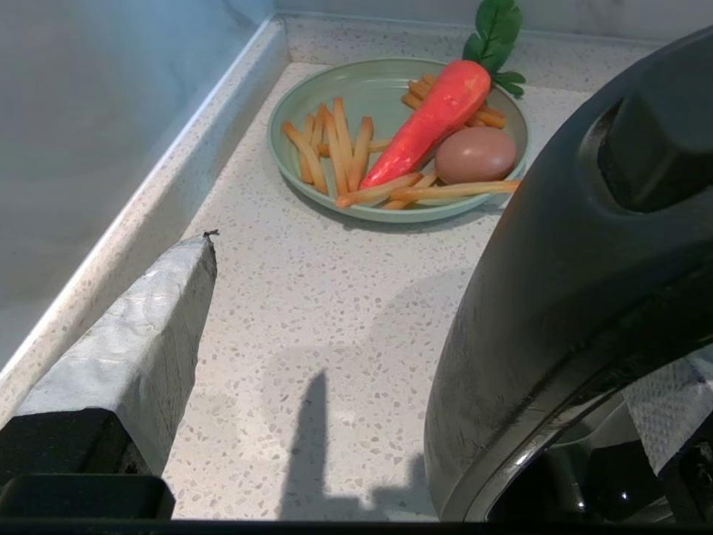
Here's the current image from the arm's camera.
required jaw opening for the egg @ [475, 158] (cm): 5.6
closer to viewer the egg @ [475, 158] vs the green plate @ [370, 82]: egg
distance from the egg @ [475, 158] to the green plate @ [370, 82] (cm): 15.5
